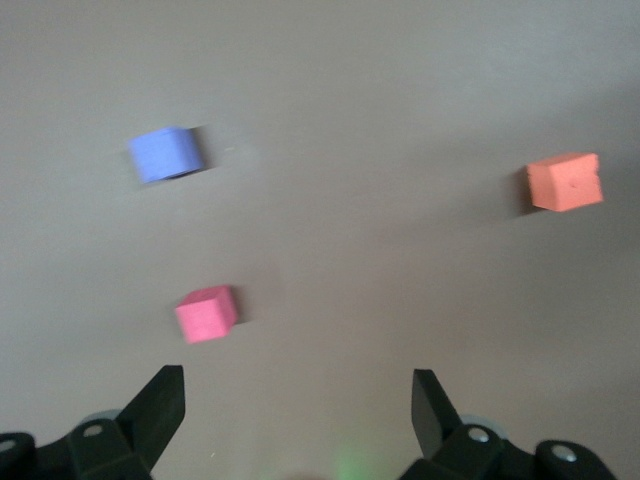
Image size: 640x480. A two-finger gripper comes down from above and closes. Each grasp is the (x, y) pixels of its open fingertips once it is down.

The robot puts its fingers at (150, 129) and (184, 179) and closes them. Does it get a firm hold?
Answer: Yes

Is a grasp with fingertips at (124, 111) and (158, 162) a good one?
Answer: No

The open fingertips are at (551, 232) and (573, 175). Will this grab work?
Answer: No

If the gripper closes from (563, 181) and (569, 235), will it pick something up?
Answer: No

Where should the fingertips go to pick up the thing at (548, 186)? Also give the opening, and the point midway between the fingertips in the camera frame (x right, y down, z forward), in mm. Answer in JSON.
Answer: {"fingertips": [[548, 213], [564, 149]], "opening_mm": 87, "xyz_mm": [317, -84, 522]}

